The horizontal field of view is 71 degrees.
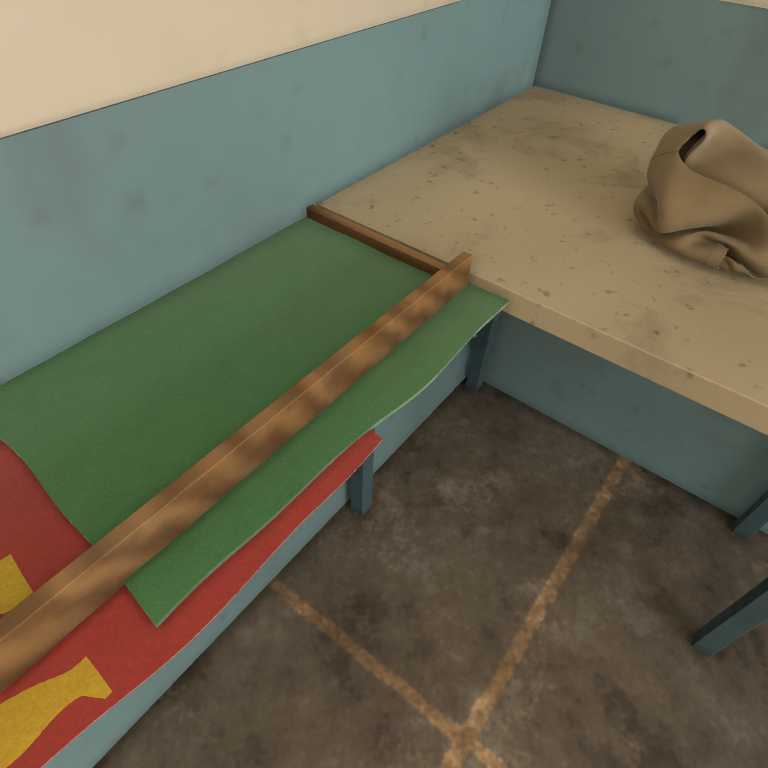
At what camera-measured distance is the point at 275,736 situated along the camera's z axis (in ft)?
3.095

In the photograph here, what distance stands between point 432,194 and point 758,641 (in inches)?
43.51

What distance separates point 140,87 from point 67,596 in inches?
15.38

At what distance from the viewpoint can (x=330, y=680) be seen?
1.008 meters

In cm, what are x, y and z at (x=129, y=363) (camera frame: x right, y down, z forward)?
(-23.2, -1.9, 48.8)

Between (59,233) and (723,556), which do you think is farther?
(723,556)

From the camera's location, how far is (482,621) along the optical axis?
1092 millimetres

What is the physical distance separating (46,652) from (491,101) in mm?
958

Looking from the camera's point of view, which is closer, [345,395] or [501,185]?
[345,395]

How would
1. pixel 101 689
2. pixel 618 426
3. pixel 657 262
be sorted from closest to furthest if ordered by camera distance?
pixel 101 689, pixel 657 262, pixel 618 426

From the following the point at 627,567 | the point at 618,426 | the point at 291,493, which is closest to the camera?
the point at 291,493

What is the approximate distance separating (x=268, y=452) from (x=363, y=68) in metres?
0.482

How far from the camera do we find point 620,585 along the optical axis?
1155mm

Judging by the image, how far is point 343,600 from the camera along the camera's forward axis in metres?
1.111

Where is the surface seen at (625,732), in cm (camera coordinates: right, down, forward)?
(43.6, 62.8, 96.8)

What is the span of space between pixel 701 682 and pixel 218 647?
36.68 inches

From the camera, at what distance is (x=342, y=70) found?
60.9cm

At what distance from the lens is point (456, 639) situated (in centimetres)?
106.6

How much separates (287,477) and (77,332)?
0.258 metres

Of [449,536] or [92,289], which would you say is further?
[449,536]

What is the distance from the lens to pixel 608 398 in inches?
51.85

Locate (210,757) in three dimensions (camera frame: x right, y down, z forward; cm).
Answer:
(-29.7, 63.9, 91.9)

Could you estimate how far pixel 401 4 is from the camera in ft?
2.095
